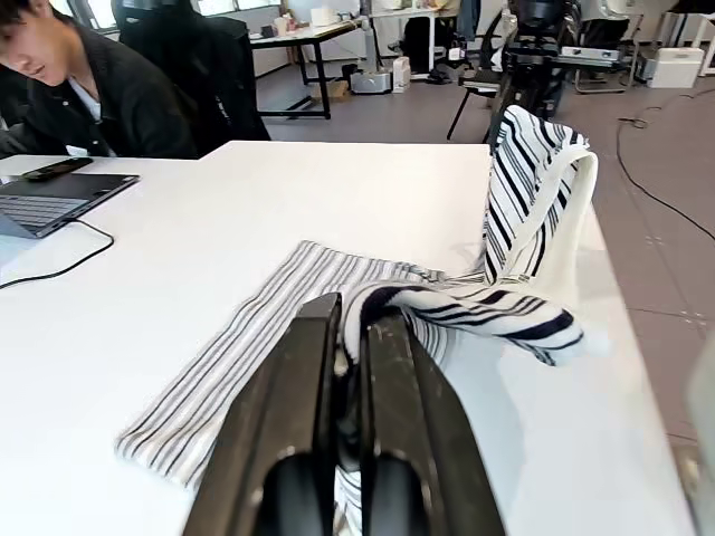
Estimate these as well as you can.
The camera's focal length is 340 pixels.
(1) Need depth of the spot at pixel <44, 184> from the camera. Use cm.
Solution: ~73.1 centimeters
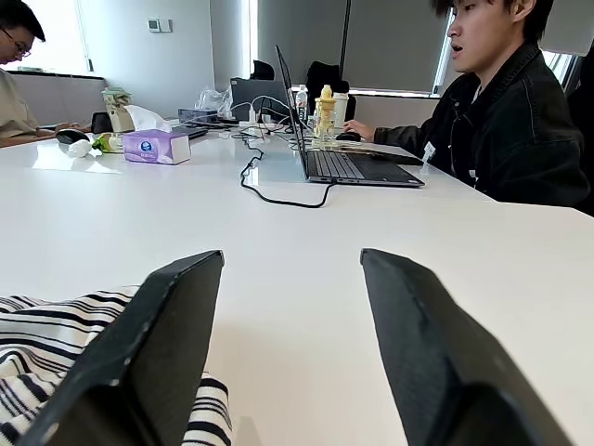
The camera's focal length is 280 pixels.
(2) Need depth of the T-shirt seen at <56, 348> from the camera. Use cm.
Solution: ~15.5 centimeters
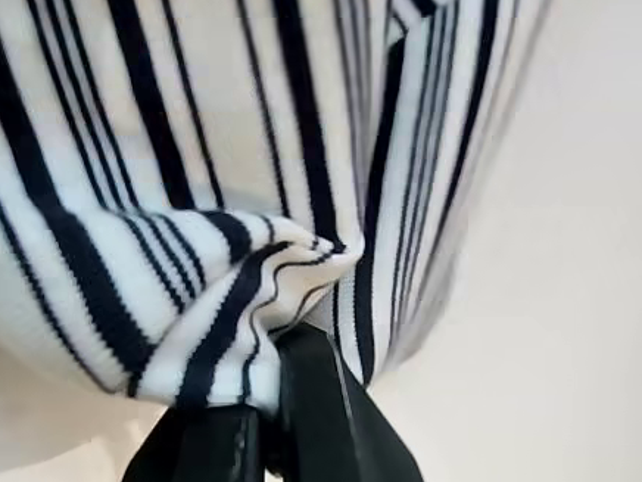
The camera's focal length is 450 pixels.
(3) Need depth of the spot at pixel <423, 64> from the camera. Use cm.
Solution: ~12.0 centimeters
